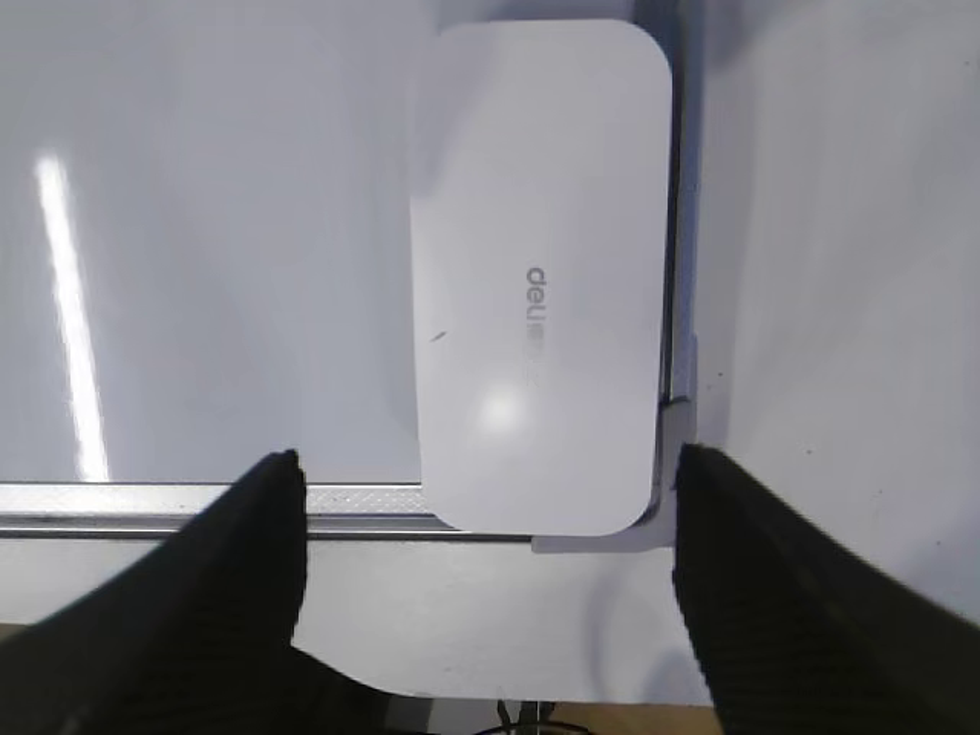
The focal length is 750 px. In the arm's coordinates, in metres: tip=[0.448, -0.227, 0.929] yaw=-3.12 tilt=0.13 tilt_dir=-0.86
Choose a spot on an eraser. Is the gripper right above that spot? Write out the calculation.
Eraser: pixel (539, 276)
Where the gripper would land: (503, 350)
Offset right in the image: about 0.008 m
Offset up in the image: about 0.019 m
Image right, in the arm's axes = (cos(yaw), sin(yaw)) = (cos(-3.12), sin(-3.12)) = (-1.000, -0.022)
Image up, in the arm's axes = (-sin(yaw), cos(yaw)) = (0.022, -1.000)
Move = offset right * image right + offset up * image up = 0.008 * (-1.000, -0.022) + 0.019 * (0.022, -1.000) = (-0.008, -0.019) m
New position = tip + move = (0.448, -0.227) + (-0.008, -0.019) = (0.440, -0.246) m
Distance to move = sqrt((-0.008)^2 + (-0.019)^2) = 0.021 m
Lined up (within 0.02 m)? 0.021 >= 0.02, so no
